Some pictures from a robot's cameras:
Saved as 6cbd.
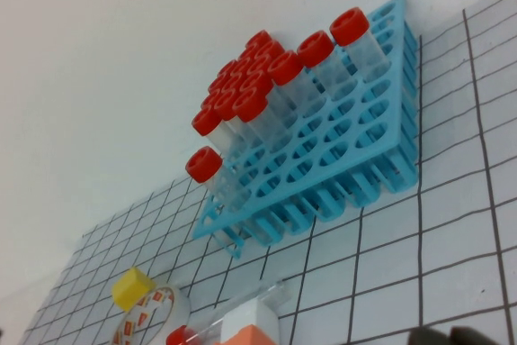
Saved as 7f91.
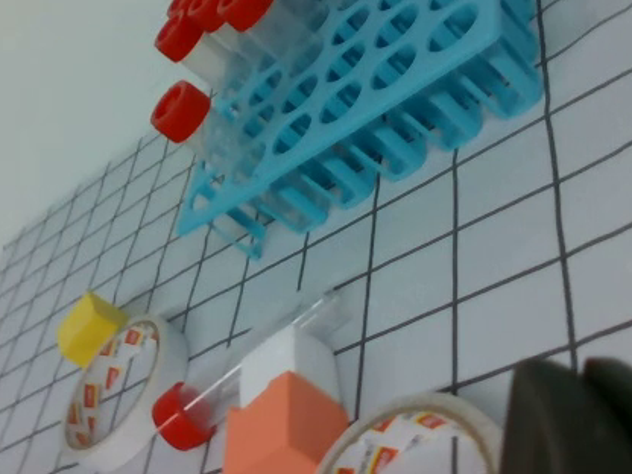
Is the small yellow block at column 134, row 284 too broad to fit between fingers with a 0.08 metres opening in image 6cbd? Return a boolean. False
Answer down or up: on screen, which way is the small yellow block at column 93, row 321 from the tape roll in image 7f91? Up
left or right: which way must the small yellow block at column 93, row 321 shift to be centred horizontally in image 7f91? Right
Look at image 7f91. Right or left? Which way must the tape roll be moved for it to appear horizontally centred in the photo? Right
